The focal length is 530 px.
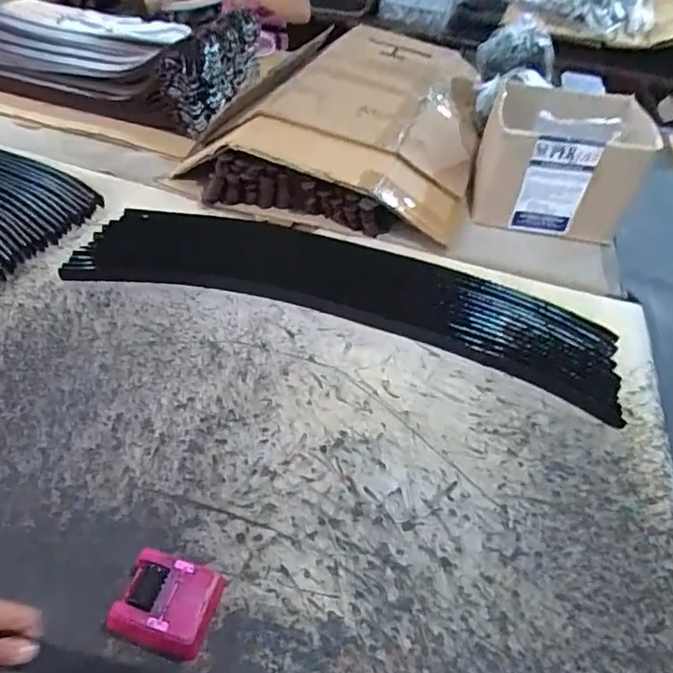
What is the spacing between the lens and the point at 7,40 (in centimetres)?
167.4

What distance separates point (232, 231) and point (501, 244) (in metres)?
0.684

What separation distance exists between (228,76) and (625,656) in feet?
5.784

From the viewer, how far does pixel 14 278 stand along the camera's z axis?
1.021 meters

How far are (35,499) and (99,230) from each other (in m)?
0.640

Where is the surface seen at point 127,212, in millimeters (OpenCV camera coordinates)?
(-461, -270, 1144)

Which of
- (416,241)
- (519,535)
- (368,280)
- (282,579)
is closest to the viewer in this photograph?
(282,579)

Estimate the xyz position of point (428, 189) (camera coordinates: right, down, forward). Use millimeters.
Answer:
(221, -354, 1350)

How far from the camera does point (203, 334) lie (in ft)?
3.185

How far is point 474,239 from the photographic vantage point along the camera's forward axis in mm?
1414

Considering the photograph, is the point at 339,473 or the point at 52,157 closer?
the point at 339,473

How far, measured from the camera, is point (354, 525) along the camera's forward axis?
28.84 inches

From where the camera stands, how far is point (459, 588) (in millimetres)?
687

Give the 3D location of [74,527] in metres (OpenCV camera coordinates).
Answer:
(-0.356, 0.260, 0.666)

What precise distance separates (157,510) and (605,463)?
2.335 ft

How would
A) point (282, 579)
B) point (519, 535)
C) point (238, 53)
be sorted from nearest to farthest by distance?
1. point (282, 579)
2. point (519, 535)
3. point (238, 53)

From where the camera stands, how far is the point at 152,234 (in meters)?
1.140

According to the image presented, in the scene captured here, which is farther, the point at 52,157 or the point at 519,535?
the point at 52,157

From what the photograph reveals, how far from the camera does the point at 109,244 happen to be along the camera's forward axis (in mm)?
1115

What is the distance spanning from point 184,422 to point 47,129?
1.170 metres

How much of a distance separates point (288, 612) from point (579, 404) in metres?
0.638

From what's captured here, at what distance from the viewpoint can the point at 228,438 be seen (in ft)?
2.646

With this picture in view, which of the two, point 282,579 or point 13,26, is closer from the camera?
point 282,579
